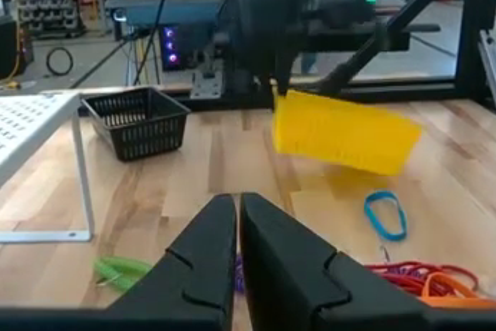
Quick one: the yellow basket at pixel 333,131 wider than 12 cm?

nope

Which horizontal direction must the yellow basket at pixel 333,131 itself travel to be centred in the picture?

left

